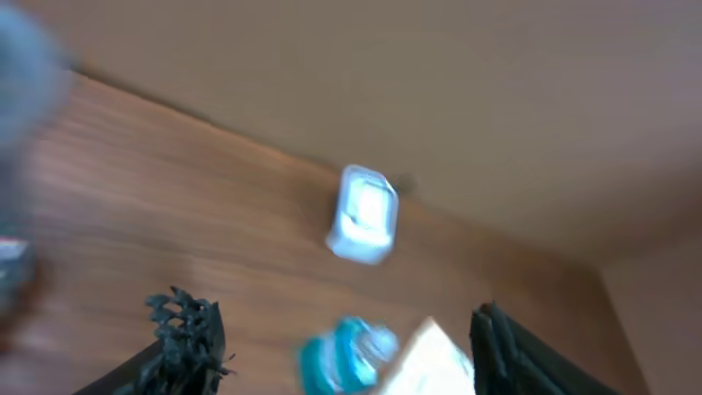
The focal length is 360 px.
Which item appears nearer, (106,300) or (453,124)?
(106,300)

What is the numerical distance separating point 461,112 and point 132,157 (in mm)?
503

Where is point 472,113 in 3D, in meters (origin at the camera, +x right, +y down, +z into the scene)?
(0.193, -0.136, 0.567)

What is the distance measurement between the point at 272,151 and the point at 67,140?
0.295m

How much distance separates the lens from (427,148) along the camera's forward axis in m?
0.634

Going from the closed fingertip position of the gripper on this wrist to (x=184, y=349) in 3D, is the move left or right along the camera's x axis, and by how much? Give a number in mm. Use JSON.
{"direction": "left", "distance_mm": 33}

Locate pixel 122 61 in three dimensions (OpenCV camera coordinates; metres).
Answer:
(-0.342, -0.204, 0.526)

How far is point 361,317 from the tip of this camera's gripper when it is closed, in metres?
0.479

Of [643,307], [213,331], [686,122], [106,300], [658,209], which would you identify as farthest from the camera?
[643,307]

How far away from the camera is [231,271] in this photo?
19.37 inches

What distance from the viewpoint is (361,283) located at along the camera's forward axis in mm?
584

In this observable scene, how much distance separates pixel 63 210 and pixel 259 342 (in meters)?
0.293

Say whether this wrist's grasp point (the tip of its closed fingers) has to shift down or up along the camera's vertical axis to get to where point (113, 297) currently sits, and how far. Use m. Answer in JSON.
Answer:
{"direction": "down", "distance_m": 0.081}

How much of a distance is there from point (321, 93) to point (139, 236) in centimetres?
32.6

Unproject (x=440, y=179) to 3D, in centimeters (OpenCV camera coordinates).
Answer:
(17.4, -3.8, 69.7)

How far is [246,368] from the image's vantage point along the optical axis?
1.427 feet

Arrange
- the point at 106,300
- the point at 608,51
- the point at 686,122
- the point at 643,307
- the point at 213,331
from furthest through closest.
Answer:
the point at 643,307 → the point at 686,122 → the point at 608,51 → the point at 106,300 → the point at 213,331

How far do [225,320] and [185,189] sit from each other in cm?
20.3

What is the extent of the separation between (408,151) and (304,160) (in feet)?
0.636

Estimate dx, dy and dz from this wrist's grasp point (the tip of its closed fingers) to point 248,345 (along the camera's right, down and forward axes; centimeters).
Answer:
(-13.0, 15.3, 35.6)

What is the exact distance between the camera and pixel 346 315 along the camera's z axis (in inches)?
21.24

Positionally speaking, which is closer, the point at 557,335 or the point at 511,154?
the point at 511,154

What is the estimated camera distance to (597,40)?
1.523ft

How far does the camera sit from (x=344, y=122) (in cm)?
59.8

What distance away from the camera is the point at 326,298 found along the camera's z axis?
0.539 m

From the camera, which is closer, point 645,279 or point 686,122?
point 686,122

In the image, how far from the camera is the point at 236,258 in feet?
1.658
